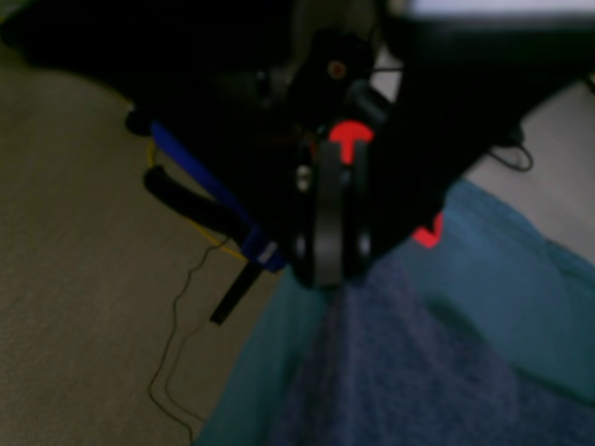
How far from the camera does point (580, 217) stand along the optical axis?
0.327 m

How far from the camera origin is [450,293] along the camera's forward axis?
180 mm

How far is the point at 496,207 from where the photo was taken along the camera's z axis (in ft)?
0.784

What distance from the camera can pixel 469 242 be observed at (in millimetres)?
207

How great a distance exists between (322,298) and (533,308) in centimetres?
15.1

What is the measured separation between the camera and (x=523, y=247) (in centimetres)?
23.2

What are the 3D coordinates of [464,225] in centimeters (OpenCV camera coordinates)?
(11.0, 0.2, 21.4)

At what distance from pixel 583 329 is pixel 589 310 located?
0.024 metres

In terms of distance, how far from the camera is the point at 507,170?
309 mm

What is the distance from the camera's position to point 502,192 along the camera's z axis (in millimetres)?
279

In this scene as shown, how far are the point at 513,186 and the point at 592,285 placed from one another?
0.100 m

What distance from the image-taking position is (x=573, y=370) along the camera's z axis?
189 millimetres

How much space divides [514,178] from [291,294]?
27.2 cm

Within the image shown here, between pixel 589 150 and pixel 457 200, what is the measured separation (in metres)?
0.426

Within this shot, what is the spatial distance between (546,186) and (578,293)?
146 millimetres

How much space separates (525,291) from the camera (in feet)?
0.682

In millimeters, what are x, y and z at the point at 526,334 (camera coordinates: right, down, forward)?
(132, 65, 189)

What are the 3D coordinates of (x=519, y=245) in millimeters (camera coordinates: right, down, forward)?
(159, 17, 232)
